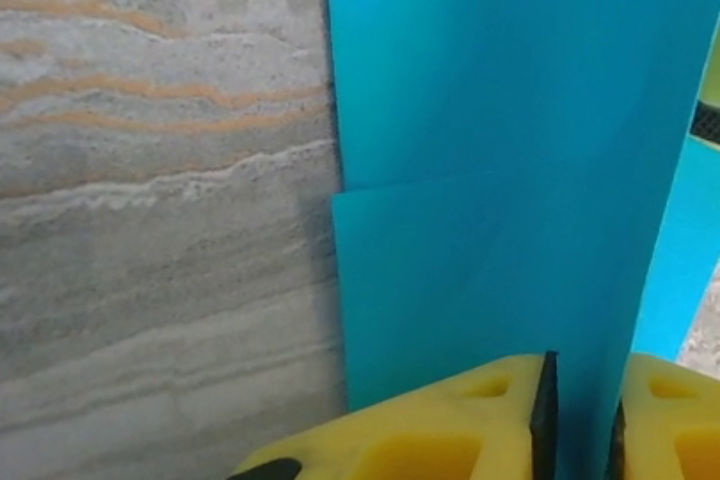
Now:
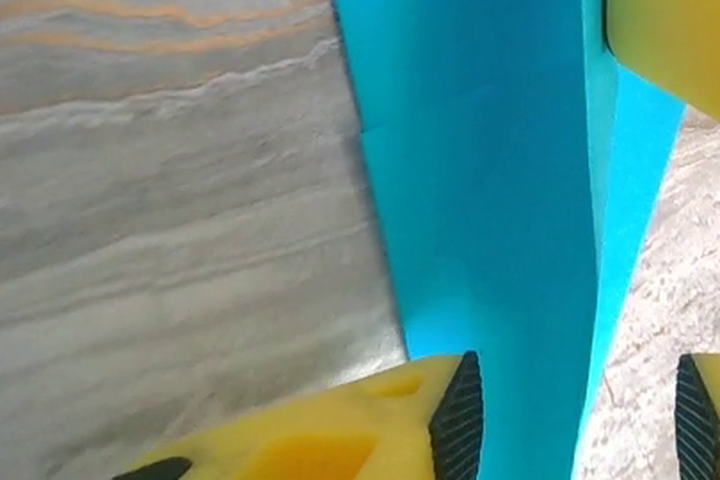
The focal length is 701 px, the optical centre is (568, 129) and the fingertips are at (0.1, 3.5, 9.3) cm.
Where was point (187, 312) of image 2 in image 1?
[209, 417]
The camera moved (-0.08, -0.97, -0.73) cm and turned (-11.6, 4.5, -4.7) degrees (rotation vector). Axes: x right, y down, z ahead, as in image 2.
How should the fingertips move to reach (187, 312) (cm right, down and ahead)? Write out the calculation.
In image 1: (209, 417)
Lens distortion: small
Without the rotation = (209, 417) rotated by (11.6, -4.5, 4.7) degrees = (143, 239)
Disparity in y = 239 - 312 = -73 px
Pixels from centre = 239 - 129 = 110 px
Depth = (focal length · move down - pixels from centre · move ahead) / disparity = (701 · (-0.97) - 110 · (-0.73)) / (-73) = (-679.97 - (-80.3)) / (-73) = -599.67 / (-73) = 8.2 cm
Right of the camera = (x - centre x) · depth / focal length = (187 - 568) · 8.2 / 701 = -4.5 cm
Down from the camera = (y - centre y) · depth / focal length = (312 - 129) · 8.2 / 701 = 2.1 cm
From the fingertips = (right, down, depth) - fingertips = (-4.5, 2.1, 8.2) - (0.1, 3.5, 9.3) = (-4.6, -1.4, -1.1) cm
Would the fingertips close on that exact spot? maybe
